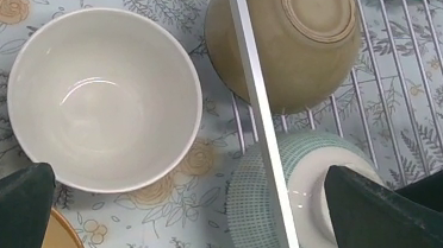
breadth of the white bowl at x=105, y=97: 11.4 centimeters.
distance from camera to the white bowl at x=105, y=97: 33.1 centimeters.
